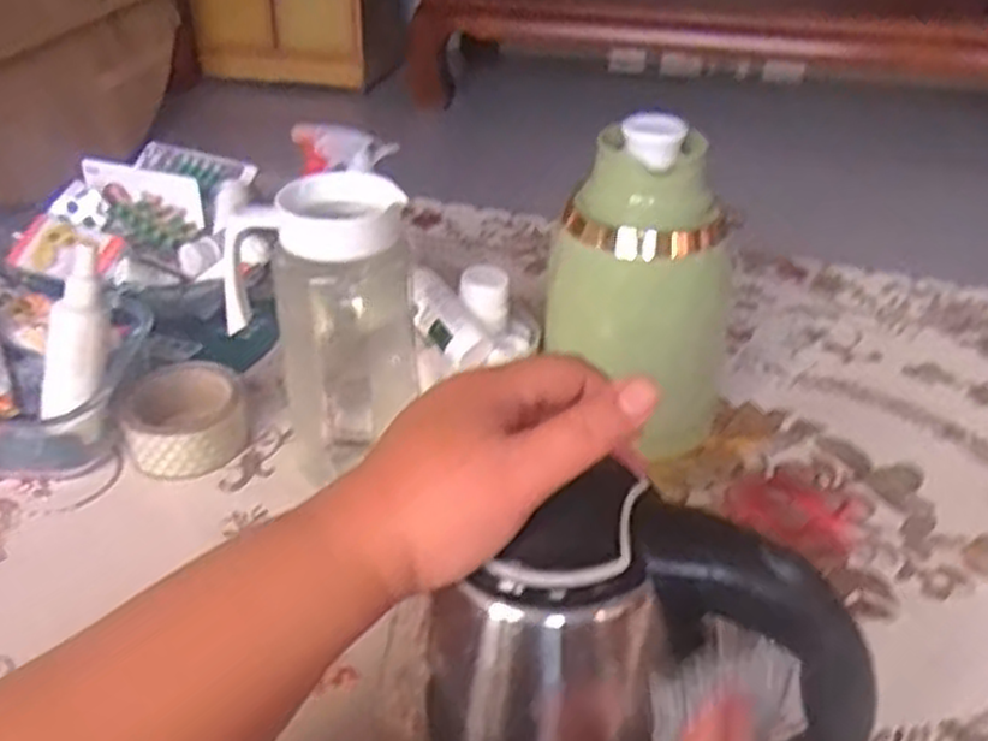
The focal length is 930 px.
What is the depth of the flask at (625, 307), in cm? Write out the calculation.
Opposite edges: (670, 113), (649, 459)
Physical size ≈ 25.0 cm
Size in the image = √((670 - 649)² + (459 - 113)²) = 347 px
Distance from the camera = focal length × physical size / size in the image = 930 × 25.0 / 347 = 67.0 cm
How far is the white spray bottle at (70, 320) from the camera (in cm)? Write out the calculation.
Opposite edges: (84, 242), (70, 413)
Physical size ≈ 11.7 cm
Size in the image = √((84 - 70)² + (413 - 242)²) = 172 px
Distance from the camera = focal length × physical size / size in the image = 930 × 11.7 / 172 = 63.3 cm
